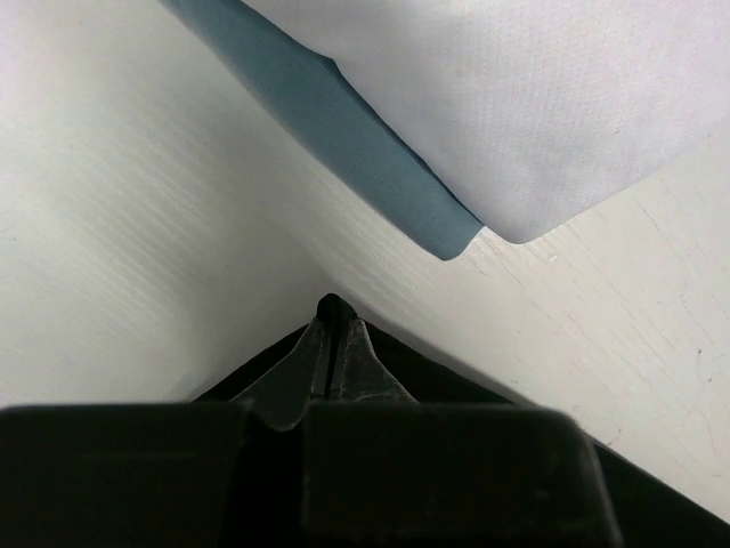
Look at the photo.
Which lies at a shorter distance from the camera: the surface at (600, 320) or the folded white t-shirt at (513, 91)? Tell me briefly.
The folded white t-shirt at (513, 91) sits closer.
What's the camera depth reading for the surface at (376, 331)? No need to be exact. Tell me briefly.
0.18 m from the camera.
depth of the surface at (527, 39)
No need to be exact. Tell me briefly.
0.09 m or so.
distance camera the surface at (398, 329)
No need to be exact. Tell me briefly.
Close to 0.19 m.
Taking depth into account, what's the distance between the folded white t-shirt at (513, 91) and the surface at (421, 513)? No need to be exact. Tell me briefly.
About 0.09 m.
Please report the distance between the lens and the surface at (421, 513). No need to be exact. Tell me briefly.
Its depth is about 0.03 m.
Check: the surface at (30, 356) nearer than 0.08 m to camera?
no
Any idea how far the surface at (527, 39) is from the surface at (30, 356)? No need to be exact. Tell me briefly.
approx 0.21 m
